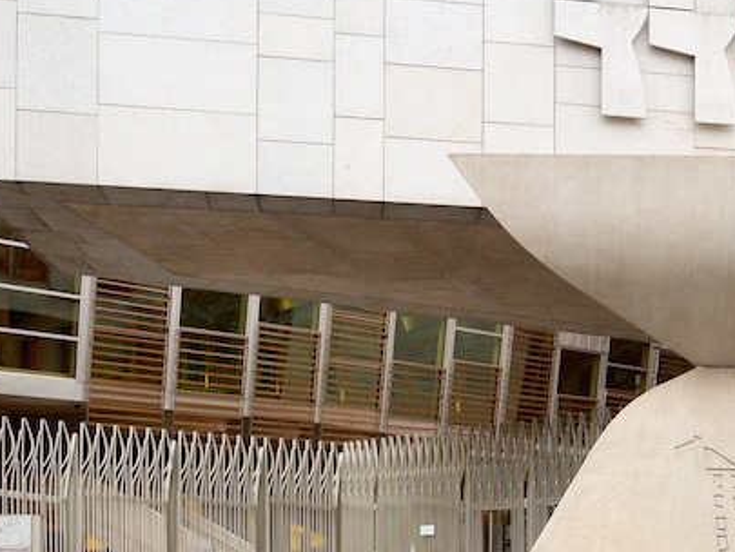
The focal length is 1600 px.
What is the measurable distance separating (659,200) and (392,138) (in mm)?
3230

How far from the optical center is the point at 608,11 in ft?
50.4

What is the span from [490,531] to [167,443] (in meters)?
4.03

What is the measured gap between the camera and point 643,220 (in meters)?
13.0

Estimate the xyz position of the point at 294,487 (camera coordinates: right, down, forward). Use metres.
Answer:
(-0.89, 2.65, 20.44)

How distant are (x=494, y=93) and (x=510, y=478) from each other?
5.70 meters

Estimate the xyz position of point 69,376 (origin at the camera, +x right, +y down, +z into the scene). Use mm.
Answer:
(-5967, 2034, 33693)

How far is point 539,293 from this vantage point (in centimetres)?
1818

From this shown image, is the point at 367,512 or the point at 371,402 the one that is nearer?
the point at 367,512

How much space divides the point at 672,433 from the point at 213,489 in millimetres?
8024

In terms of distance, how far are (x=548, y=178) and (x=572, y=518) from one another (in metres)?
2.75

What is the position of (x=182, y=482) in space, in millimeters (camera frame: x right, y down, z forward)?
(-2114, 2386, 19091)

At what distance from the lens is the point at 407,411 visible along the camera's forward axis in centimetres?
3418

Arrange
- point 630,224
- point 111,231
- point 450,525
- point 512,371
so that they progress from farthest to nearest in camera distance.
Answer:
point 512,371 > point 450,525 > point 111,231 > point 630,224

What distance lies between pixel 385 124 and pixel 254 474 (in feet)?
20.5

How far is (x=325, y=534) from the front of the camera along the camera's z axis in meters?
20.7

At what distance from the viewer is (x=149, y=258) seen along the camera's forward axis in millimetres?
17925

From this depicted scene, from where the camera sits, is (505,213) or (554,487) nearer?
(505,213)

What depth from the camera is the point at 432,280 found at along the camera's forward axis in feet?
59.3

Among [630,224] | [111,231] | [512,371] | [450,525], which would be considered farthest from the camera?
[512,371]

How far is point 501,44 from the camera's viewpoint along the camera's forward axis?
607 inches

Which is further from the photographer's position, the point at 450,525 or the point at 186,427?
the point at 186,427

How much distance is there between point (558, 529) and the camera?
12606mm
